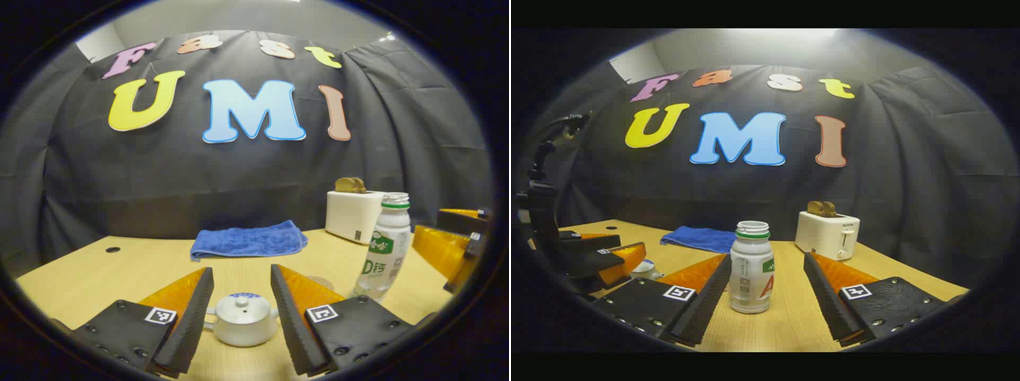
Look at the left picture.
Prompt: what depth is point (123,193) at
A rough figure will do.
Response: Its depth is about 50cm.

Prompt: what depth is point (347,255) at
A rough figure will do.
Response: Its depth is about 39cm.

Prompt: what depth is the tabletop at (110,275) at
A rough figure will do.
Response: Its depth is about 25cm.

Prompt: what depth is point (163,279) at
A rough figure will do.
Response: Its depth is about 30cm.

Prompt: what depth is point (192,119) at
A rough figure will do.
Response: Its depth is about 55cm.

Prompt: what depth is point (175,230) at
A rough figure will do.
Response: Its depth is about 56cm.

